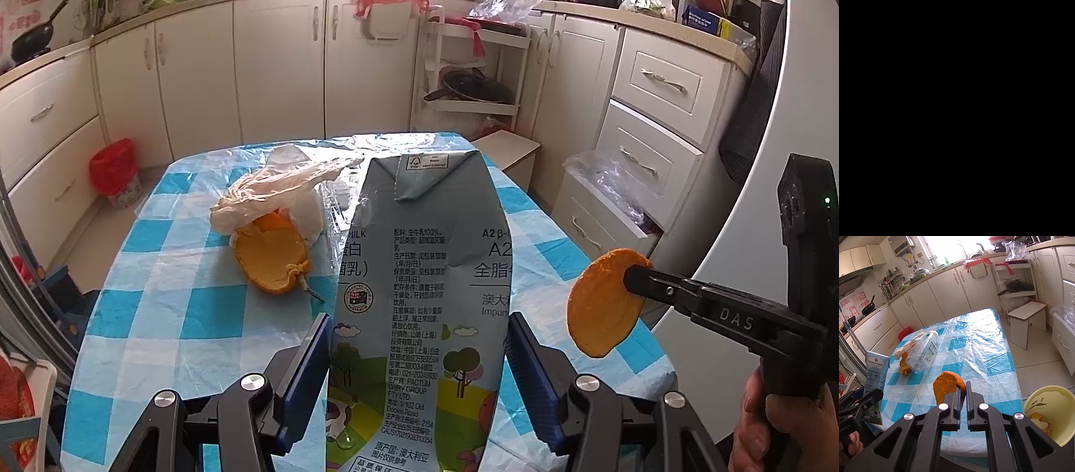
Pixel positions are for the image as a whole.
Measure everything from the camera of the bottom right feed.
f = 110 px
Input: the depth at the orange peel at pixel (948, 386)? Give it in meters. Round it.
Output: 0.11
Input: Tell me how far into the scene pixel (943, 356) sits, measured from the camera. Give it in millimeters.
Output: 314
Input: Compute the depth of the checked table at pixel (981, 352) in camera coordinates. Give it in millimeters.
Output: 263
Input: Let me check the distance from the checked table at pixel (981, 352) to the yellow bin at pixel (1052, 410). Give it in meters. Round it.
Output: 0.42
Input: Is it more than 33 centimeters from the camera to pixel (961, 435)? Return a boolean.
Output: false
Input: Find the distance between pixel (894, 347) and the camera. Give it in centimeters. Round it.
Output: 145
